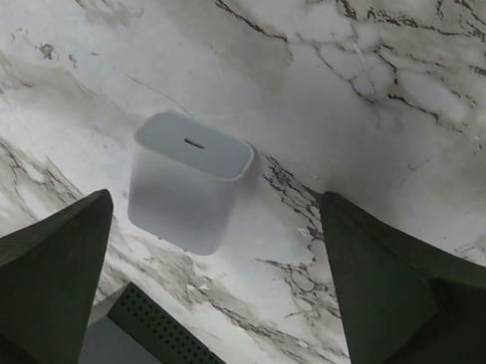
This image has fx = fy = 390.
Q: Lateral offset, tool tip to the white cube plug near (186, 183) in cm?
A: Probably 1.0 centimetres to the left.
